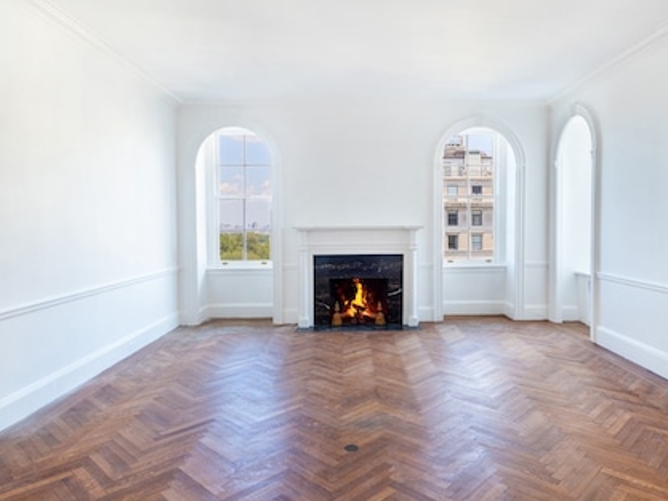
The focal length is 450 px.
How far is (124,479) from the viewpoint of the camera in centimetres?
237

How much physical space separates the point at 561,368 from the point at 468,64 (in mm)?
3204

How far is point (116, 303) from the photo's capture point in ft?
15.3

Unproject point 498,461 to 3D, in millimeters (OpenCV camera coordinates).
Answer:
(925, 1185, 2345)

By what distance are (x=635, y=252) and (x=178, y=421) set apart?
4.31 meters

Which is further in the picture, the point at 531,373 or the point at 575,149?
the point at 575,149

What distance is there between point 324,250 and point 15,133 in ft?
11.5

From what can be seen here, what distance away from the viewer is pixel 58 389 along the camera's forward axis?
3706mm

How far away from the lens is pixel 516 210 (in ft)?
20.0

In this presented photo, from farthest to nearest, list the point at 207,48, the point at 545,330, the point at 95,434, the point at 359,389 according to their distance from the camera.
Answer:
the point at 545,330, the point at 207,48, the point at 359,389, the point at 95,434

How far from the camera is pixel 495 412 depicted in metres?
3.03

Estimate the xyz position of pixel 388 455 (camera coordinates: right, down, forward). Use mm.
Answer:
(319, 1186, 2478)

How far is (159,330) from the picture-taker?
560 cm

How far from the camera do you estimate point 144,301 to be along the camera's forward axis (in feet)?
17.4

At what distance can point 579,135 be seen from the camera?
579 centimetres

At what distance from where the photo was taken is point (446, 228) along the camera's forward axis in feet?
21.5

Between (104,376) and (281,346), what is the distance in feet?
5.65

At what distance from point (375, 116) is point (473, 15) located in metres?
2.61

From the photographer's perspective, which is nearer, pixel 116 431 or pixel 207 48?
pixel 116 431

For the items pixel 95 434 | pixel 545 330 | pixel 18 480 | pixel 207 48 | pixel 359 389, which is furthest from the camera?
pixel 545 330

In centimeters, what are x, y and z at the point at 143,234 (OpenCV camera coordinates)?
(-211, -16, 526)

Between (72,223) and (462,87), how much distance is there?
436cm

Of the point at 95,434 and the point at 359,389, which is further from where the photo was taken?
the point at 359,389
